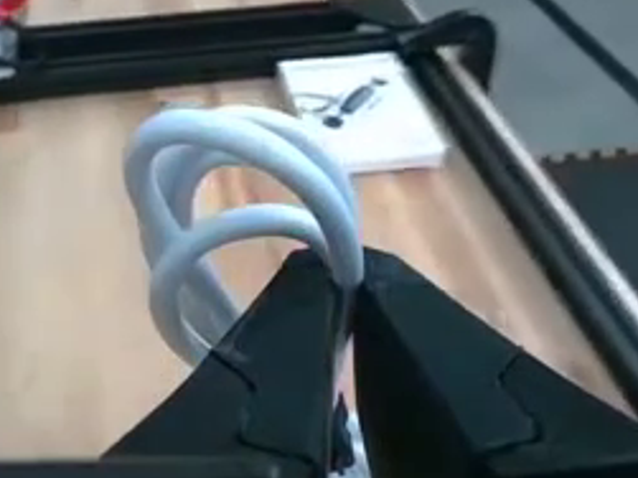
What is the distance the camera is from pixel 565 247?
1.504 feet

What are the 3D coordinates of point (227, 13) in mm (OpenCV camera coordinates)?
(-71, -173, 620)

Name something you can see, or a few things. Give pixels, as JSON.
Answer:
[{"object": "coiled white cable", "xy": [232, 197]}]

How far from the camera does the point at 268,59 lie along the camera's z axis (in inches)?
22.94

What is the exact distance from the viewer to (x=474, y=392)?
7.0 cm

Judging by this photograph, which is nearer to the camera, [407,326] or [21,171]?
[407,326]

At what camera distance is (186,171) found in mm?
113

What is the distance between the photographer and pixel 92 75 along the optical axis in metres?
0.55

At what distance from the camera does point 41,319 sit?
16.40 inches

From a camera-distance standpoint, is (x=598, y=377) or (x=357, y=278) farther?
(x=598, y=377)

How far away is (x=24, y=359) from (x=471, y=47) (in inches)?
14.97

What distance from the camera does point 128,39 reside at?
0.59 meters

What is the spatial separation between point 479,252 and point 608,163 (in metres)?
1.56

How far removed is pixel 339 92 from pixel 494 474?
1.660 feet

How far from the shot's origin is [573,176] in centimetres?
186.6

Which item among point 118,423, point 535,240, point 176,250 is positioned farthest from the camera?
point 535,240

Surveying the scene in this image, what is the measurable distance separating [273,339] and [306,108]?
46.9cm

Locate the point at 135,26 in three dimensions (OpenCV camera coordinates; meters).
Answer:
(-0.136, -0.158, 0.598)
